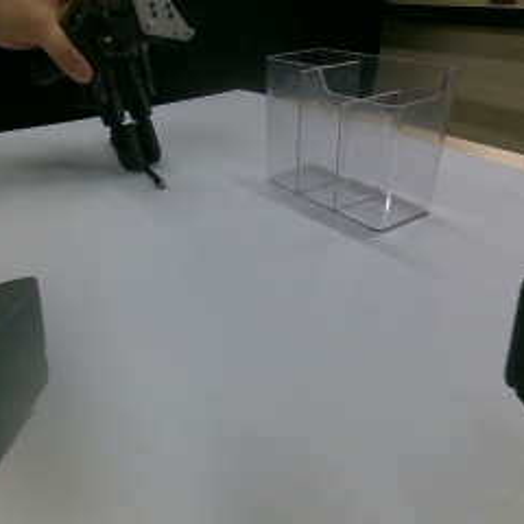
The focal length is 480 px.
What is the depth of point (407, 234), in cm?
31.8
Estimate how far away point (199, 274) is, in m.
0.289
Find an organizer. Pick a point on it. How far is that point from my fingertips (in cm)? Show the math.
Where the fingertips would meet: pixel (268, 289), depth ≈ 11.2 cm
Organizer: pixel (359, 105), depth ≈ 29.7 cm
Forward = object depth − fingertip depth = 29.7 − 11.2 = 18.5 cm
Right of the fingertips ≈ 7.2 cm
Down from the fingertips ≈ -10.4 cm
Straight-line distance = √(forward² + right² + down²) = √(18.5² + 7.2² + (-10.4)²) = 22.4 cm
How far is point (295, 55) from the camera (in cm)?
37.1
